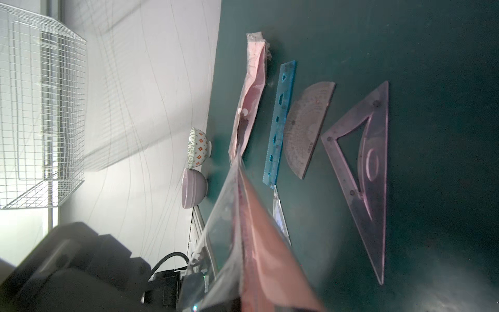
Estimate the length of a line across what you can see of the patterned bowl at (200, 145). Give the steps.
True span ≈ 9.7 cm
Edges: (198, 165), (201, 130)
Apparent span = √((201 - 198)² + (165 - 130)²) = 35 px
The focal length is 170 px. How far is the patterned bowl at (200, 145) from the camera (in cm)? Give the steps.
Depth = focal length · true span / apparent span = 170 · 9.7 / 35 = 47.1 cm
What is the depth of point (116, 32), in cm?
47.2
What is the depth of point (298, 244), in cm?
19.3
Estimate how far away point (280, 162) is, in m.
0.232
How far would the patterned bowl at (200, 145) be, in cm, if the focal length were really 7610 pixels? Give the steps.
Depth = focal length · true span / apparent span = 7610 · 9.7 / 35 = 2109.1 cm
